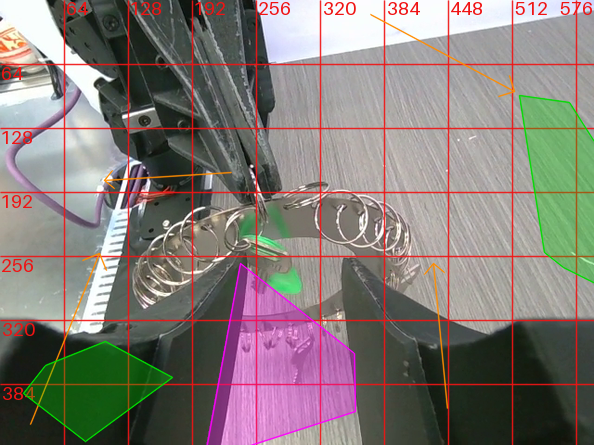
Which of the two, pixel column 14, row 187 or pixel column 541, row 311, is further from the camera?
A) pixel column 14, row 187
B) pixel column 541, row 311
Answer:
A
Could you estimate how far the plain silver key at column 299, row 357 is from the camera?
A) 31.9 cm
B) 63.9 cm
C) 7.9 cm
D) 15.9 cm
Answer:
A
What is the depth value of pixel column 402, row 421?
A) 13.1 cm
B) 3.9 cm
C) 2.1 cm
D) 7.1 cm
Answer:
D
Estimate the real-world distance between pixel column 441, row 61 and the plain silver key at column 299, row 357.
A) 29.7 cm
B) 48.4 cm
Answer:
B
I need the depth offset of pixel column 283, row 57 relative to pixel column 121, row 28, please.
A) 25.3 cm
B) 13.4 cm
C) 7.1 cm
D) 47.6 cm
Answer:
D
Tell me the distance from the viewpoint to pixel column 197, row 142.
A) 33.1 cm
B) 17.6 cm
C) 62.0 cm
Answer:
B
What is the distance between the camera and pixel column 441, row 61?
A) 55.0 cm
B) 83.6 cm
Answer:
A
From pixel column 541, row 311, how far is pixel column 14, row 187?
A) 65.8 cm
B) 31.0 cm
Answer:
A
